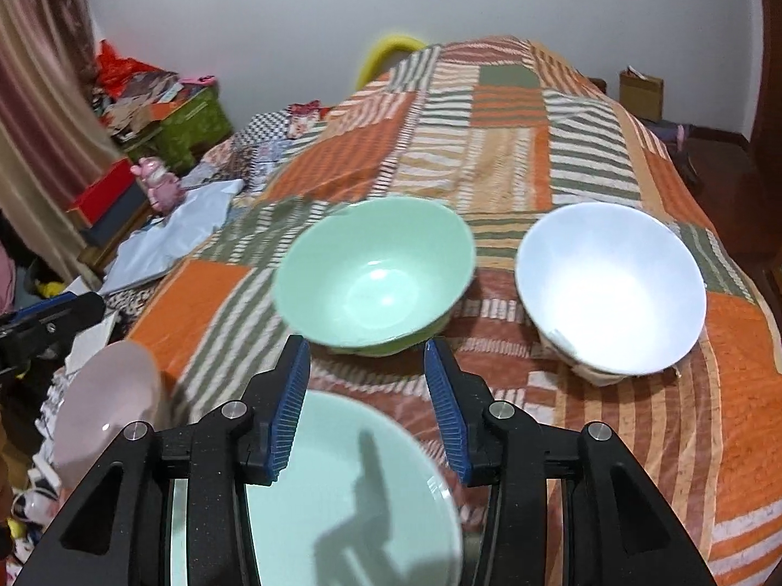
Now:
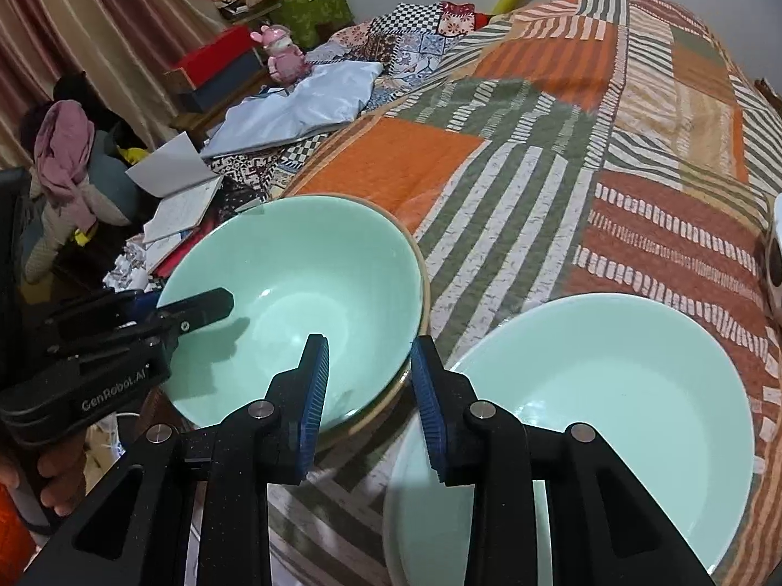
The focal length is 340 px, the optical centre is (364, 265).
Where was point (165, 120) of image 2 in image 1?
[76, 252]
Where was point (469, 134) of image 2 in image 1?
[241, 265]
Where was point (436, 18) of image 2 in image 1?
[286, 123]
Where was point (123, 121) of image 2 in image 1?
[38, 257]
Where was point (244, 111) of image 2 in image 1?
[131, 246]
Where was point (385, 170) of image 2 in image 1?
[183, 310]
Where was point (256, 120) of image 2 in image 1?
[139, 255]
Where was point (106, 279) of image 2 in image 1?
[43, 409]
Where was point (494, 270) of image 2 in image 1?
[228, 380]
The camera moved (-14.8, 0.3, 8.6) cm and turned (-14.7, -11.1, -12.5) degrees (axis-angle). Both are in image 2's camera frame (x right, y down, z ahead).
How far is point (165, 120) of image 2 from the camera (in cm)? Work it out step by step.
Same point in image 1: (76, 252)
Lens distortion: too large to triangulate
Estimated depth ~ 128.1 cm
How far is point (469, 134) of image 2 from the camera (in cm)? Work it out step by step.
Same point in image 1: (241, 265)
Lens distortion: too large to triangulate
Estimated depth ~ 28.2 cm
